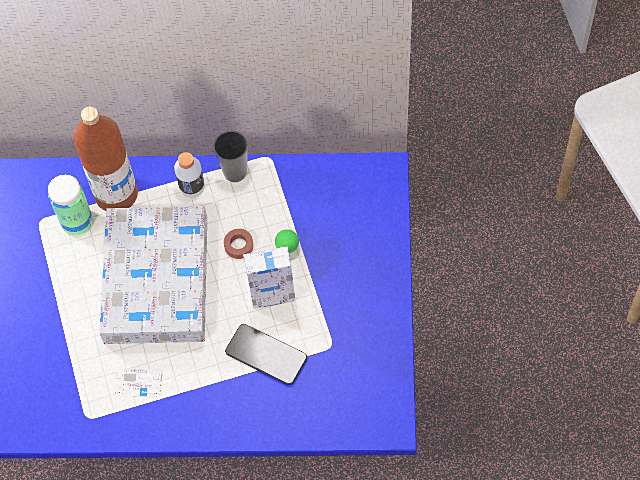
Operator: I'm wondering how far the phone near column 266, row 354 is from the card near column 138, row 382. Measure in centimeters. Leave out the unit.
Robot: 25
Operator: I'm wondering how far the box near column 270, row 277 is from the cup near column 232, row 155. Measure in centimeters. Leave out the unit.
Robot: 34
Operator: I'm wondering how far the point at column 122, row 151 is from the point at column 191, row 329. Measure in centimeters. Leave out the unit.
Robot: 36
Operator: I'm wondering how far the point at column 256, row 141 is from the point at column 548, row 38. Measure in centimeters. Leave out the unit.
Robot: 106
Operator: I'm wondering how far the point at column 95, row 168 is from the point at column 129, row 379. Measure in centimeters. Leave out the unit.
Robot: 40
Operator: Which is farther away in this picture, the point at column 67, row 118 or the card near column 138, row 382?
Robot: point at column 67, row 118
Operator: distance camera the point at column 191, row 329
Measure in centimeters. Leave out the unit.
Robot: 279
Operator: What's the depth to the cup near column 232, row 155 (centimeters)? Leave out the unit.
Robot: 298
